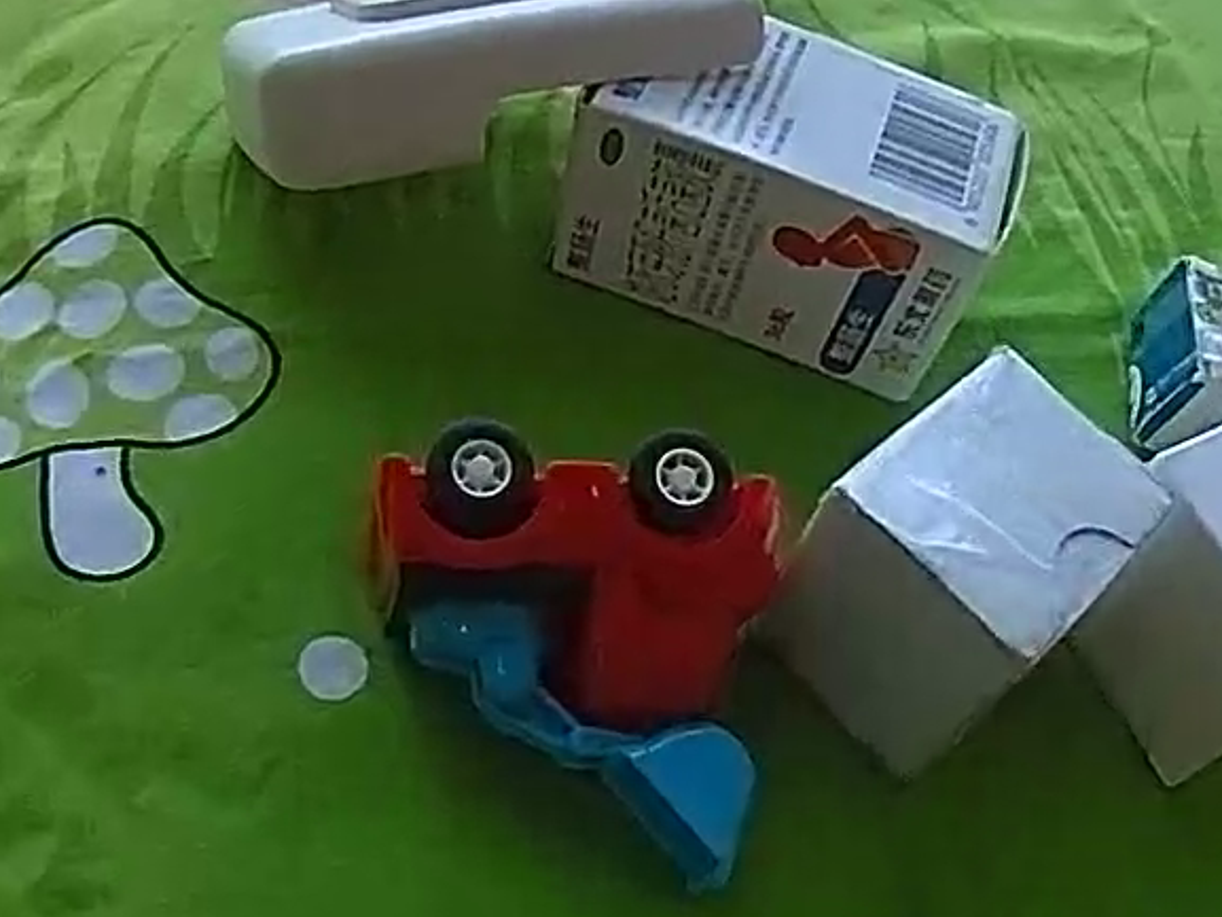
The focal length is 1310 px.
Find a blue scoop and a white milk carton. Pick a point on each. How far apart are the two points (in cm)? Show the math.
Blue scoop: pixel (687, 805), depth ≈ 16.6 cm
White milk carton: pixel (793, 195), depth ≈ 19.1 cm
Gap across the image ≈ 9.0 cm
Depth gap = 19.1 - 16.6 = 2.5 cm
Total distance = √(gap across the image² + depth gap²) = √(9.0² + 2.5²) = 9.3 cm
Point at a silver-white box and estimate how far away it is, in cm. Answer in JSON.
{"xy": [966, 555], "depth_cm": 16.1}
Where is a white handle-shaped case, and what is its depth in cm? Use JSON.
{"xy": [477, 62], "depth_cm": 17.6}
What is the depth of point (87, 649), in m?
0.164
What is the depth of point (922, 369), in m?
0.218
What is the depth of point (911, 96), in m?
0.205
